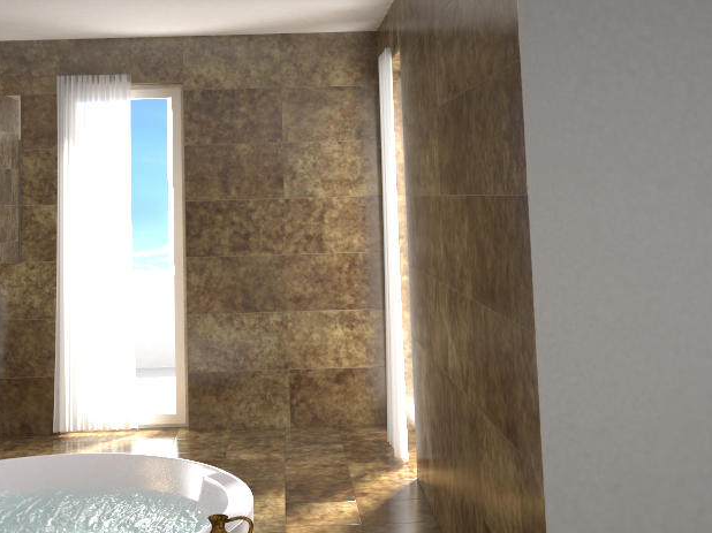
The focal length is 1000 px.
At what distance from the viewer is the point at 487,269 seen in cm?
322

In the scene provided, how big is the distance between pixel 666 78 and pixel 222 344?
4.26 meters

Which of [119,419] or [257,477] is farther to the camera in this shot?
[119,419]

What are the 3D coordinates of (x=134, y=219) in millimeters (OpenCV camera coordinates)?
(-4890, -1033, 21890)

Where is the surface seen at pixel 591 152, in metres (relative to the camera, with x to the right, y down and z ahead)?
(0.62, -0.30, 2.64)

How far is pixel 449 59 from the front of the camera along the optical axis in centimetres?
368

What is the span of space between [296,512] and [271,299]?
1861 mm

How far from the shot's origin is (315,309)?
6.46 metres

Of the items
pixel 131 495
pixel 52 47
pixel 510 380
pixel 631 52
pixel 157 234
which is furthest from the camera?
pixel 157 234

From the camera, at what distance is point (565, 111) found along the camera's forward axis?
263cm

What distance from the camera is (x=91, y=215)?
20.6ft

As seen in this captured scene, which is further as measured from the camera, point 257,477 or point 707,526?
point 257,477

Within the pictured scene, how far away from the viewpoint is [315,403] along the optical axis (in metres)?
6.50

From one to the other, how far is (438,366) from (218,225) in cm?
242

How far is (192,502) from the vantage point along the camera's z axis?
4.73 metres

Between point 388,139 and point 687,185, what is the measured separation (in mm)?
2997

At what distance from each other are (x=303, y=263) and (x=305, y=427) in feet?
3.33

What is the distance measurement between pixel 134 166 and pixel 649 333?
20090 mm

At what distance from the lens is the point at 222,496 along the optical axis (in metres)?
4.45

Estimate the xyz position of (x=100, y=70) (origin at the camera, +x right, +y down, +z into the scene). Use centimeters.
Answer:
(-165, -125, 625)

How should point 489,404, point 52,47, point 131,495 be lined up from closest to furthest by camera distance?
point 489,404 → point 131,495 → point 52,47

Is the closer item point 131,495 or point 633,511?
point 633,511

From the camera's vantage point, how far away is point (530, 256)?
265 centimetres
